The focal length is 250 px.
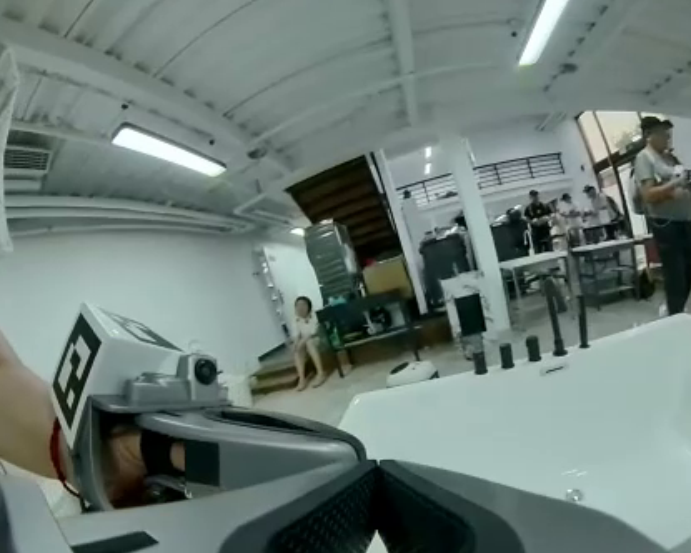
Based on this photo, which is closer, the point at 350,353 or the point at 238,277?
the point at 350,353

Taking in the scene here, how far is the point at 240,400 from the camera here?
2676 mm

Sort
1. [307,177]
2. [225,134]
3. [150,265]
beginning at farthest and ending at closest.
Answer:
[307,177]
[150,265]
[225,134]

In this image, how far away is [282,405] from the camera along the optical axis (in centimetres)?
255.8

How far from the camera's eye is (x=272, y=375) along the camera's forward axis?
3.390 meters

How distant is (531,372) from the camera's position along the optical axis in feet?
2.199

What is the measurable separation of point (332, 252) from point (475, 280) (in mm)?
1981

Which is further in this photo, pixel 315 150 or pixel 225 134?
pixel 315 150

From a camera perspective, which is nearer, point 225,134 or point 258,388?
point 225,134

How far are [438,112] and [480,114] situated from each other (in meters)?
0.511

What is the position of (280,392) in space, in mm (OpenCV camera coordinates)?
(-882, 1462, 2998)

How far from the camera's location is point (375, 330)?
305.6 cm

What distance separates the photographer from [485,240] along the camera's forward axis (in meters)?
2.711

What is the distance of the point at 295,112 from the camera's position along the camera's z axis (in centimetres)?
252.3

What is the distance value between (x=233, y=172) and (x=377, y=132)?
1831 millimetres

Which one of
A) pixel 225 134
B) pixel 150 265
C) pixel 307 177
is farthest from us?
pixel 307 177

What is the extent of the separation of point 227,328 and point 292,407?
69.73 inches

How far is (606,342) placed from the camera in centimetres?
60.8

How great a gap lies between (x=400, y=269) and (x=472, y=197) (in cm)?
123.6

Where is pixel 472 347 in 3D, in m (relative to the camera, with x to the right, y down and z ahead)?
(1.292, 0.687, 2.271)

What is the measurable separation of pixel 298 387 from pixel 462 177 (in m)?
3.242

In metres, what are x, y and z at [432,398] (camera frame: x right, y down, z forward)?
(0.300, 0.421, 0.763)

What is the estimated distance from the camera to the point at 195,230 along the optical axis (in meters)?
3.432
